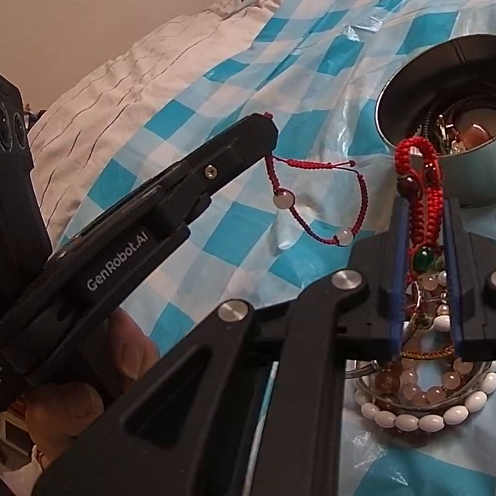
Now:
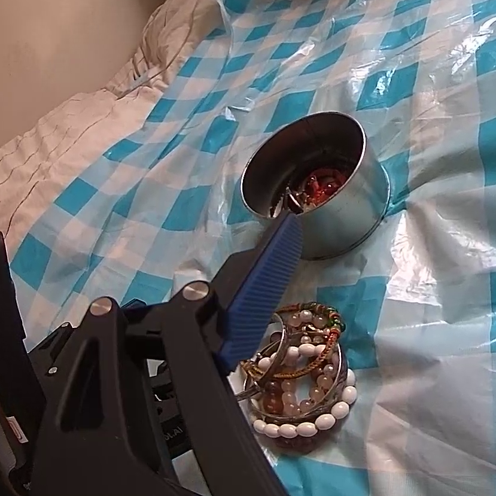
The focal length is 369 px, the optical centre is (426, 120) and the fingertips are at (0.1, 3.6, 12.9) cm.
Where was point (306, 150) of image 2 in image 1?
[450, 76]
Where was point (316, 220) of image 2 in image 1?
[470, 160]
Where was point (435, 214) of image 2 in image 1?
out of view
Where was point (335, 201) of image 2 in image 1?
out of view
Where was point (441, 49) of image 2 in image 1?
out of view
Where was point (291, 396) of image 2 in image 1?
[412, 376]
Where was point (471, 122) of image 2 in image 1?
out of view
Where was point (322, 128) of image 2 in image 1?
[474, 52]
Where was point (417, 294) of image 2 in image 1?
out of view
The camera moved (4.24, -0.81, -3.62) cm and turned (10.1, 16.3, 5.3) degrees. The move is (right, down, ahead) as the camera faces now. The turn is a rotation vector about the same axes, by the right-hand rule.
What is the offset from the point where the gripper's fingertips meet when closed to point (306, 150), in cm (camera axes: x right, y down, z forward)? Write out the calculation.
Same point in image 1: (450, 76)
Lens distortion: too large to triangulate
Estimated depth ≈ 28.2 cm
Right of the camera ≈ -9.5 cm
Down from the camera ≈ 2.4 cm
Offset = (right, down, depth) − fingertips = (-9.5, 2.4, 28.2) − (0.1, 3.6, 12.9) = (-9.6, -1.2, 15.3) cm
Would the fingertips close on that exact spot? no
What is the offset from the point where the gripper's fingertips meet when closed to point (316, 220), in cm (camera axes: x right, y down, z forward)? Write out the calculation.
Same point in image 1: (470, 160)
Lens distortion: too large to triangulate
Estimated depth ≈ 20.8 cm
Right of the camera ≈ -6.6 cm
Down from the camera ≈ 6.0 cm
Offset = (right, down, depth) − fingertips = (-6.6, 6.0, 20.8) − (0.1, 3.6, 12.9) = (-6.7, 2.4, 7.9) cm
Would the fingertips close on that exact spot? no
